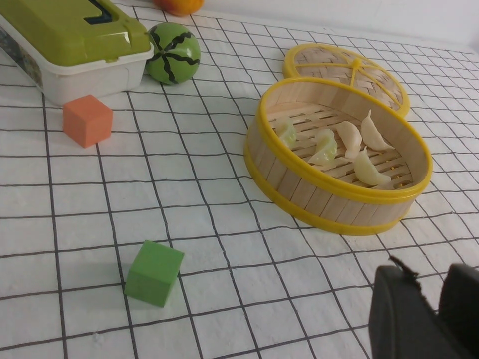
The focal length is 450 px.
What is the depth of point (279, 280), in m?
0.445
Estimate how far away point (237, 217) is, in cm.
48.9
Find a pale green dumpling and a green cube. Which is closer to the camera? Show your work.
Pale green dumpling: at (323, 157), depth ≈ 56.7 cm
Green cube: at (152, 274), depth ≈ 36.3 cm
Compare the depths: 36.3 < 56.7
Closer: green cube
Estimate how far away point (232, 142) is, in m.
0.589
